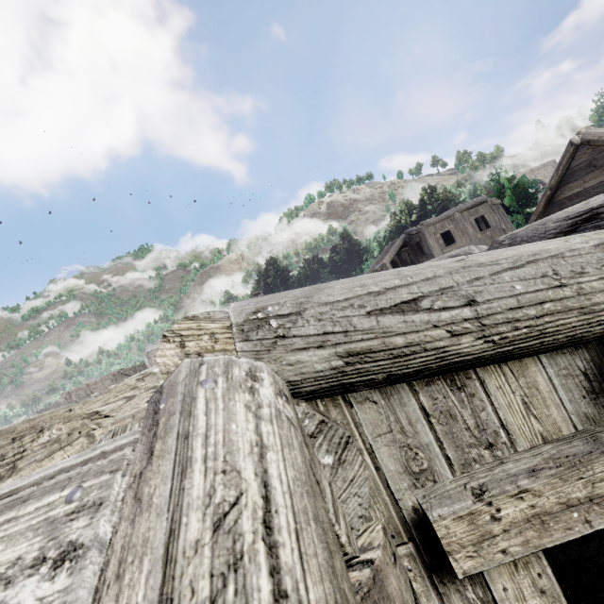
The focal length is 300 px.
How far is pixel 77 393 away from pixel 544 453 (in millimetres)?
39259

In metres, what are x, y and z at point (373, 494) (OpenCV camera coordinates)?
(0.25, 0.67, 1.06)

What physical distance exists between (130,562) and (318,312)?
2.46 feet

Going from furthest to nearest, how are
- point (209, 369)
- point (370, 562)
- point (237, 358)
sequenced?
point (370, 562) > point (237, 358) > point (209, 369)

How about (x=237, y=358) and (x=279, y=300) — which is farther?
(x=279, y=300)

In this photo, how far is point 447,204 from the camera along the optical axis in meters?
68.4

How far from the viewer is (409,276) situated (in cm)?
107

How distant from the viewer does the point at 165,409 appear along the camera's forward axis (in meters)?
0.70

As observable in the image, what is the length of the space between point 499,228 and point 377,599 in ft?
73.0

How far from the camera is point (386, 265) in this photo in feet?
68.5

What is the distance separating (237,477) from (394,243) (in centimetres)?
2450

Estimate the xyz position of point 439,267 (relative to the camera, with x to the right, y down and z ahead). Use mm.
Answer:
(512, -128, 1126)

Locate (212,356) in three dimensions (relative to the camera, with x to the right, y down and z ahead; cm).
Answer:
(-24, 15, 81)

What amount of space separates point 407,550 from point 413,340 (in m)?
0.74

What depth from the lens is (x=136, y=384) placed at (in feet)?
10.9

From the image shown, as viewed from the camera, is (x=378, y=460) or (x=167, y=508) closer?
(x=167, y=508)

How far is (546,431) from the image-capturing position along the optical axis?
108 centimetres

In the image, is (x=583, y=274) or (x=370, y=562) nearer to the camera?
(x=370, y=562)

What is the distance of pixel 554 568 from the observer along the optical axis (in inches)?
109

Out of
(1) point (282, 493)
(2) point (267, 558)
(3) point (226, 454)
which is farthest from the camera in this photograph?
(3) point (226, 454)

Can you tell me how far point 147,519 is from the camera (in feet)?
1.61

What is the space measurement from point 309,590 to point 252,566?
0.08 meters

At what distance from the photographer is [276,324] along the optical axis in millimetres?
1026
